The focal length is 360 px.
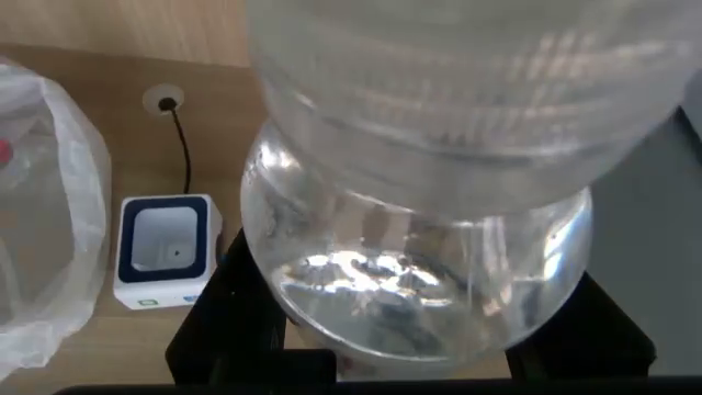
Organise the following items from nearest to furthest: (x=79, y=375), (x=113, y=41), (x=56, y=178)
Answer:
(x=79, y=375)
(x=56, y=178)
(x=113, y=41)

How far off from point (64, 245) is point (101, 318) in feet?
0.33

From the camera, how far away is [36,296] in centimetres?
38.9

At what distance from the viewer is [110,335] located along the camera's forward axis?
0.38 m

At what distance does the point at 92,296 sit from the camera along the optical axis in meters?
0.35

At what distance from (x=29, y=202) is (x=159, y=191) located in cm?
14.3

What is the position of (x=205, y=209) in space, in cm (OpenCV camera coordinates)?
(-15.8, 1.4, 39.6)

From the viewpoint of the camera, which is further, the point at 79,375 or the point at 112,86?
the point at 112,86

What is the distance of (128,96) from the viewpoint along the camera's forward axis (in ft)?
1.75

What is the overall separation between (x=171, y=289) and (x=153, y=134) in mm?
254

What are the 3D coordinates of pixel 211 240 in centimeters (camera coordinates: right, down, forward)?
(-15.0, 4.8, 39.1)

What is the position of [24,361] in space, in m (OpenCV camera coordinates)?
(-0.248, 0.127, 0.274)

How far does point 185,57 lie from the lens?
0.56 meters

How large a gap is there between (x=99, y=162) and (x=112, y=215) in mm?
74

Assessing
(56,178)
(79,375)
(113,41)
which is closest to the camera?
(79,375)

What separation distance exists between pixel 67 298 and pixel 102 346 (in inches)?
3.40

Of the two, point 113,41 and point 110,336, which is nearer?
point 110,336

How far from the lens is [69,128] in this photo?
0.38 meters

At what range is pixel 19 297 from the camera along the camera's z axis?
0.39 m

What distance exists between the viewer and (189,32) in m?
0.52

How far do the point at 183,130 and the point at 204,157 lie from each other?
0.190 feet

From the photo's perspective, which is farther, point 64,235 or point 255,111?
point 255,111

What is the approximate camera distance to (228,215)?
0.46 metres
